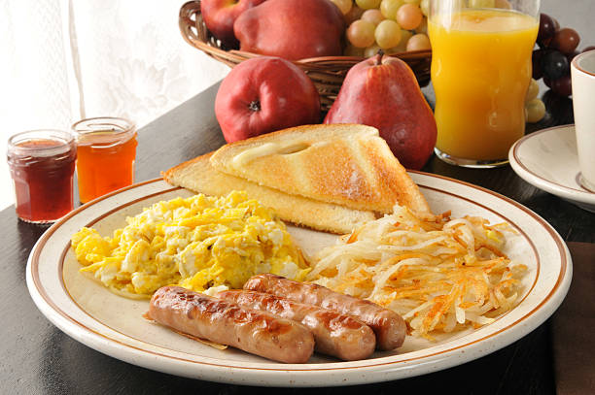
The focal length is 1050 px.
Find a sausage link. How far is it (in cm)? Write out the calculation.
Position in the image: (231, 325)
Edge pixels: (152, 300), (313, 348)
Size in pixels = √((313 − 152)² + (348 − 300)²) = 168 px
Physical size ≈ 7.5 cm
Distance from the camera = focal length × physical size ÷ size in pixels = 1050 × 7.5 ÷ 168 = 46.9 cm
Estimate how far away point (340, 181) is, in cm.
64.2
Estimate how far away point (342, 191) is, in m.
0.63
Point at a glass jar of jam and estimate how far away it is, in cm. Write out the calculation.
Position in the image: (42, 174)
Edge pixels: (42, 130), (43, 222)
Size in pixels = √((43 − 42)² + (222 − 130)²) = 92 px
Physical size ≈ 5.5 cm
Distance from the camera = focal length × physical size ÷ size in pixels = 1050 × 5.5 ÷ 92 = 62.8 cm
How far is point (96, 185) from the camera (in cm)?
66.4
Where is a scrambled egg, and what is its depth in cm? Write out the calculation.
Position in the image: (192, 247)
Edge pixels: (77, 255), (291, 240)
Size in pixels = √((291 − 77)² + (255 − 240)²) = 215 px
Physical size ≈ 11.1 cm
Distance from the camera = focal length × physical size ÷ size in pixels = 1050 × 11.1 ÷ 215 = 54.2 cm
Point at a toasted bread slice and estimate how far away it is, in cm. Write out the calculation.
Position in the image: (326, 167)
Edge pixels: (215, 151), (415, 184)
Size in pixels = √((415 − 215)² + (184 − 151)²) = 203 px
Physical size ≈ 12.6 cm
Distance from the camera = focal length × physical size ÷ size in pixels = 1050 × 12.6 ÷ 203 = 65.2 cm
